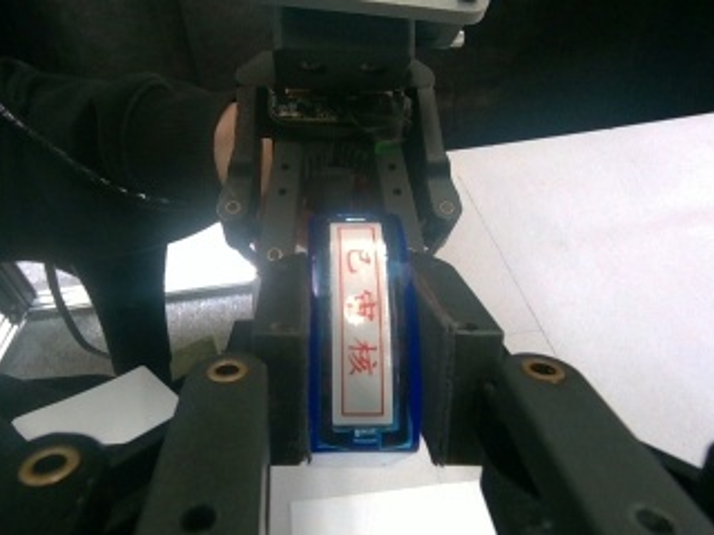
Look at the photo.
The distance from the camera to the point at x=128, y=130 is 26.9 centimeters.
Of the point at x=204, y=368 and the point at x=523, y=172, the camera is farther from the point at x=523, y=172.
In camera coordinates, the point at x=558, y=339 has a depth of 33.0 centimeters.
